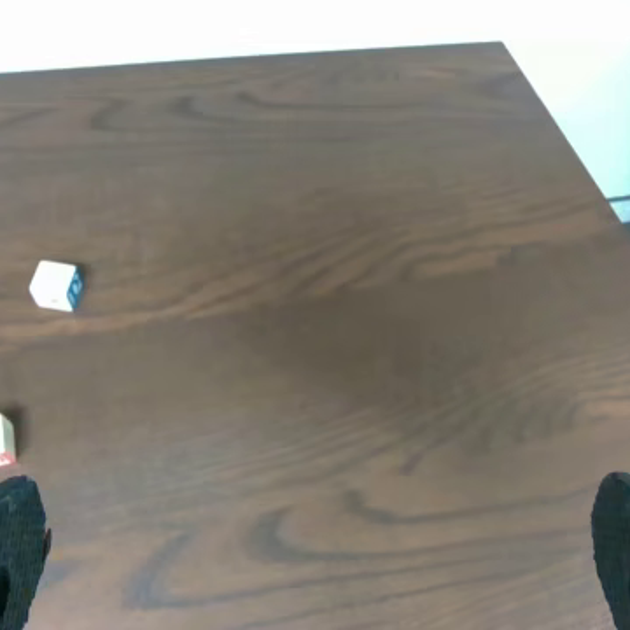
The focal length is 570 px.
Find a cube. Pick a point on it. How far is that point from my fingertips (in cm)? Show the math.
Where the fingertips would meet: pixel (308, 520), depth ≈ 9.5 cm
Cube: pixel (56, 280), depth ≈ 47.8 cm
Ahead = object depth - fingertip depth = 47.8 - 9.5 = 38.3 cm
Right of the fingertips ≈ -21.3 cm
Down from the fingertips ≈ -6.1 cm
Straight-line distance = √(ahead² + right² + down²) = √(38.3² + (-21.3)² + (-6.1)²) = 44.2 cm
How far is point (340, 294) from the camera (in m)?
0.544
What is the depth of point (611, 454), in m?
0.501
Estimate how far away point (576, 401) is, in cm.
52.2
